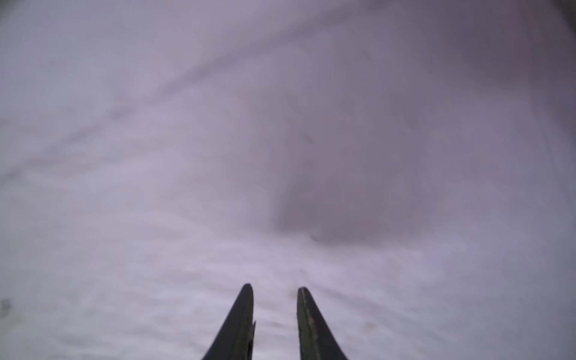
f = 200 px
> What depth does the camera see the spot at (175, 318) at in cm? Round it.
15
> Camera-to-spot at (88, 175) range in cm? Round it.
14
> What depth does the camera see the spot at (341, 178) at in cm? Round it.
11
> How far from the camera would you say the spot at (273, 204) is in cm? Round it.
12
> What distance separates the spot at (416, 298) from the camera in cm? Round it.
11
> Distance from the spot at (88, 175) to the spot at (416, 298) in cm? Round it.
22
> please estimate depth for the spot at (451, 317)
(Unit: cm) Round it.
11
